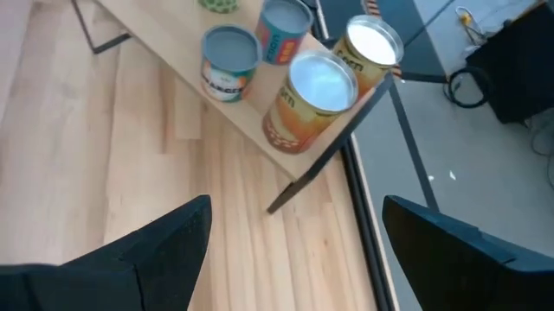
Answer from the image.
Q: Which of the gripper's sides, right or left, faces away from the corn can at (368, 47) from the wrist camera's view?
A: Left.
Q: If the corn can at (368, 47) is the target, is a leftward correction in the camera view the wrong move?
A: Yes.
